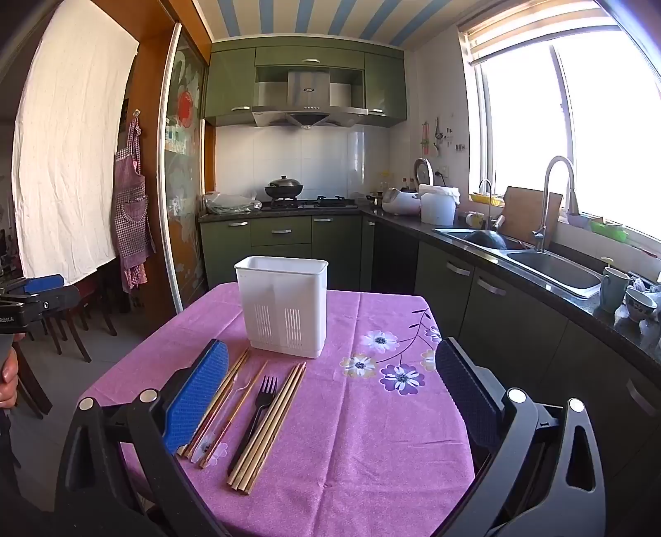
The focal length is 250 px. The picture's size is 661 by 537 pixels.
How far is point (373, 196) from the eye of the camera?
2.184 m

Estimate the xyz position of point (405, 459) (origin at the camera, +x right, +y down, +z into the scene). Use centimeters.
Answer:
(8.9, 21.6, 22.5)

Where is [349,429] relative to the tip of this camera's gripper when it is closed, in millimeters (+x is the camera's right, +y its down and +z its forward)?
(26, 161, 148)

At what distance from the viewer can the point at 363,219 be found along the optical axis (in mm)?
1956

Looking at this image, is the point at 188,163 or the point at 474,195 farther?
the point at 188,163

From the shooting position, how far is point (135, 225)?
1109 millimetres

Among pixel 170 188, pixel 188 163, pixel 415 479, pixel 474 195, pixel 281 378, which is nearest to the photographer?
pixel 415 479

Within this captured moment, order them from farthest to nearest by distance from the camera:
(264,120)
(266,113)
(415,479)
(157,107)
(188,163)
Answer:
(264,120), (266,113), (188,163), (157,107), (415,479)

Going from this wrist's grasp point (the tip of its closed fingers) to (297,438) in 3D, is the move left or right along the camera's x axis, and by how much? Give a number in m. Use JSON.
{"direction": "left", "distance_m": 0.039}

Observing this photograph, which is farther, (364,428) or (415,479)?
(364,428)

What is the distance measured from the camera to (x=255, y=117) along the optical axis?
175.5 centimetres

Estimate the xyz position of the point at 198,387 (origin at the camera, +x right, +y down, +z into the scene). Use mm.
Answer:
(-47, 42, 77)

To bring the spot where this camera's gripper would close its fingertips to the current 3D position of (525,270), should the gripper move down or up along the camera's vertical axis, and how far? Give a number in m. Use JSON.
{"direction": "up", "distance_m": 0.043}

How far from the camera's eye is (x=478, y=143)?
1.329 meters

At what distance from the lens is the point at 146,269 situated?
4.209 ft

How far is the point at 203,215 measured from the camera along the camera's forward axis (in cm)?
179.5

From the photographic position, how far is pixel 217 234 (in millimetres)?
1808

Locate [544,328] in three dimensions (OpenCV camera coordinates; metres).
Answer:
(0.549, 0.142, 0.461)

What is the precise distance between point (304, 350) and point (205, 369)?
34.2cm

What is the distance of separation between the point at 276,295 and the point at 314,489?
276 mm

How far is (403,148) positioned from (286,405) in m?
2.328

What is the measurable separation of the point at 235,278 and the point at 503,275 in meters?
1.846

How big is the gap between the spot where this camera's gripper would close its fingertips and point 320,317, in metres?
0.264

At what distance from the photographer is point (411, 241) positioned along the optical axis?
3.968 ft

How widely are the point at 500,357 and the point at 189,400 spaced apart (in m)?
0.834

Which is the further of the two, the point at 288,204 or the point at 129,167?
the point at 288,204

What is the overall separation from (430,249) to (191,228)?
61.98 inches
